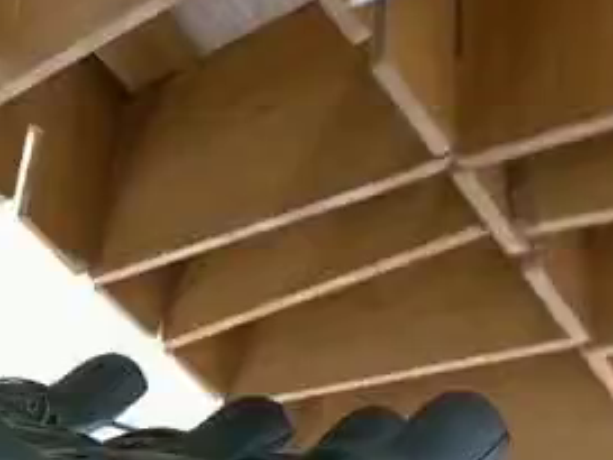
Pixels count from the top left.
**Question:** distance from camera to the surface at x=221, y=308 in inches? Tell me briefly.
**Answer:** I'd estimate 9.2 in.

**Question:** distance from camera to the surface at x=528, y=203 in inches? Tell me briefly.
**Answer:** I'd estimate 7.0 in.

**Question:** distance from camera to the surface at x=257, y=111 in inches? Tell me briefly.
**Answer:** I'd estimate 8.5 in.

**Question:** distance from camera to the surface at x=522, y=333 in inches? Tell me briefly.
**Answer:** I'd estimate 8.0 in.

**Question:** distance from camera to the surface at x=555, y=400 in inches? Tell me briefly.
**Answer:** I'd estimate 8.9 in.

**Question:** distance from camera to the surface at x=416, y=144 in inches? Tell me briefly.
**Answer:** I'd estimate 7.0 in.

